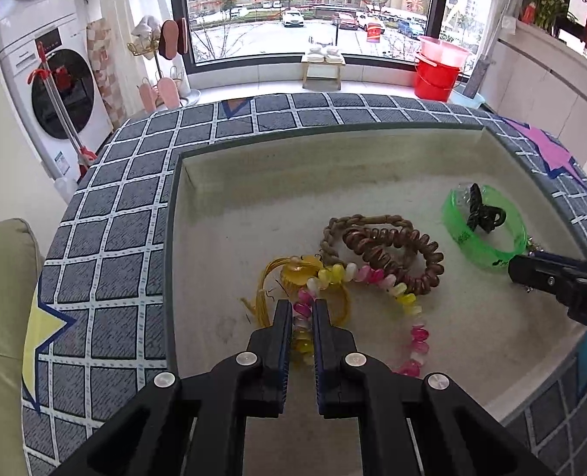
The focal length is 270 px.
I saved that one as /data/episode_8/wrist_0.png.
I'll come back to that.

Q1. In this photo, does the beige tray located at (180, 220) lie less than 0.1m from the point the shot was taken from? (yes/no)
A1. No.

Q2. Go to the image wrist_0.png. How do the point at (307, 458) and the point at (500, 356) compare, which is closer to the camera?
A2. The point at (307, 458).

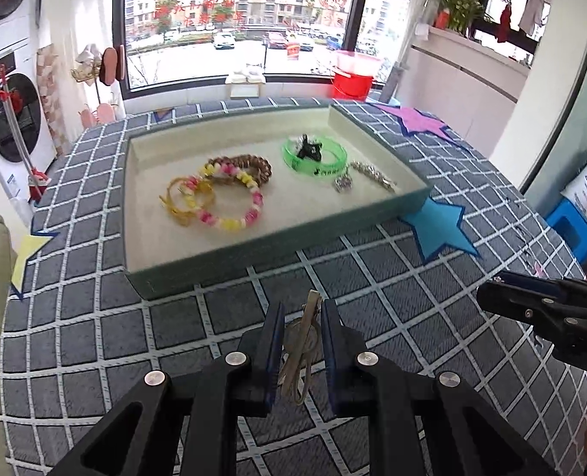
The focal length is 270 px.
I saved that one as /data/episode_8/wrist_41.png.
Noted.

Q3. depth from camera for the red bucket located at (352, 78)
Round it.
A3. Approximately 1.63m.

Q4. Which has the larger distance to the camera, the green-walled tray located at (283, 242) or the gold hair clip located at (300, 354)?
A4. The green-walled tray.

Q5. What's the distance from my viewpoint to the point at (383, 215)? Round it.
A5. Approximately 0.24m.

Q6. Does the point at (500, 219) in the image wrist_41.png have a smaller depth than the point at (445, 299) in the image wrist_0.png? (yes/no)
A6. No.

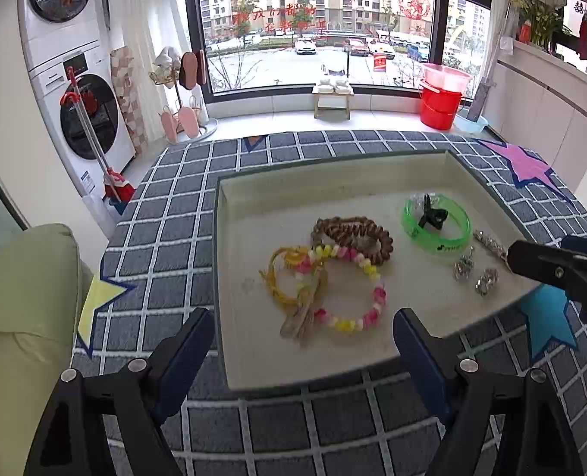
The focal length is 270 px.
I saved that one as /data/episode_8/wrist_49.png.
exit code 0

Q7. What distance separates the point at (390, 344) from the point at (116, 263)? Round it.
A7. Approximately 0.27m.

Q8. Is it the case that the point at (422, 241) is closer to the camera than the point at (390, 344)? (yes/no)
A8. No.

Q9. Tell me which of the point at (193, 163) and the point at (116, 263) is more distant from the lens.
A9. The point at (193, 163).

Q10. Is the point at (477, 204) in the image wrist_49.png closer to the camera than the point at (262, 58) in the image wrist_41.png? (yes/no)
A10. Yes.

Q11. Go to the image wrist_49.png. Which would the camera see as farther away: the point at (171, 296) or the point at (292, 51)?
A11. The point at (292, 51).

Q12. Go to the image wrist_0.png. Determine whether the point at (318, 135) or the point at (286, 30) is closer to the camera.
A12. The point at (318, 135).

